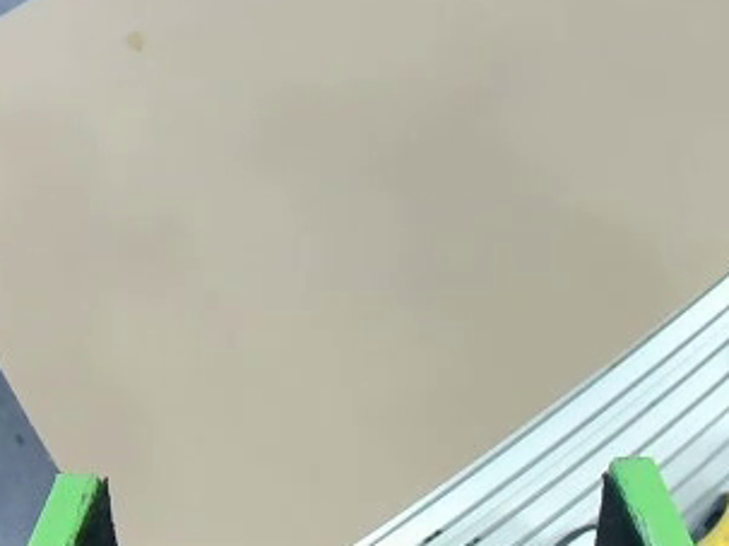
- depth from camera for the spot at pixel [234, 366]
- ~74.0 centimetres
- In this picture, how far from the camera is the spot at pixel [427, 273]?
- ~77.3 centimetres
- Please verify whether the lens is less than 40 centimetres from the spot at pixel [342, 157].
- Nope
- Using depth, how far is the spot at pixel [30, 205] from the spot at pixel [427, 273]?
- ~36.5 centimetres
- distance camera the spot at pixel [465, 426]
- ~74.5 centimetres
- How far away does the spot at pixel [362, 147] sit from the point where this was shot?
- ~79.3 centimetres
